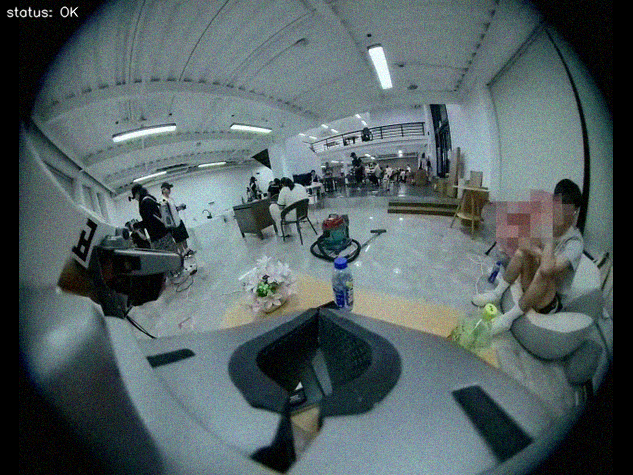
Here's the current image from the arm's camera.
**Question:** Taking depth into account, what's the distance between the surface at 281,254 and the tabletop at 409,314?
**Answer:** 5.9 ft

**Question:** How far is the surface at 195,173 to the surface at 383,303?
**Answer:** Looks like 23.0 ft.

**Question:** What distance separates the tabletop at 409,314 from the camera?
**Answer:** Its depth is about 1.3 ft.

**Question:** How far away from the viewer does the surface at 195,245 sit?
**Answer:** The surface at 195,245 sits about 9.7 ft away.

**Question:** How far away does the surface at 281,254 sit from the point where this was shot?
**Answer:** The camera is 6.5 ft from the surface at 281,254.

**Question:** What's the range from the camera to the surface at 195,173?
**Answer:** The surface at 195,173 sits about 13.9 ft away.

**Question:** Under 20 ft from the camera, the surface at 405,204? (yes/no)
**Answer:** yes

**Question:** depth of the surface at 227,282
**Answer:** 5.0 ft, roughly.

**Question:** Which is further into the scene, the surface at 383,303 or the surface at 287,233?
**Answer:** I'd go with the surface at 287,233.

